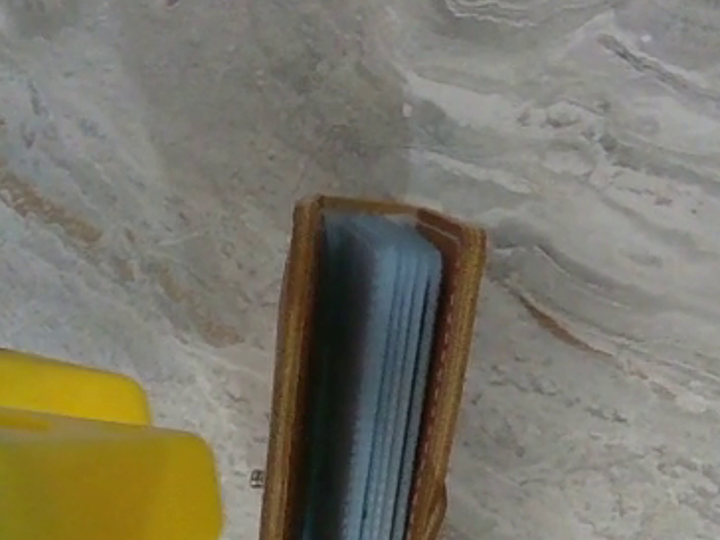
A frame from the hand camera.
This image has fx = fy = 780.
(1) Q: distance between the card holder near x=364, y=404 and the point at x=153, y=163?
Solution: 10 cm
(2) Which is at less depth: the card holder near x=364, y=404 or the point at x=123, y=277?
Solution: The card holder near x=364, y=404
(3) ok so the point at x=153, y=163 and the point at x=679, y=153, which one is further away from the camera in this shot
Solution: The point at x=153, y=163
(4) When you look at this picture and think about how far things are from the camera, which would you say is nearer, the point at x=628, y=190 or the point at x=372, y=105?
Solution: The point at x=628, y=190
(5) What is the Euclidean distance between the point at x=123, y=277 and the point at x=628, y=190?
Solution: 14 cm
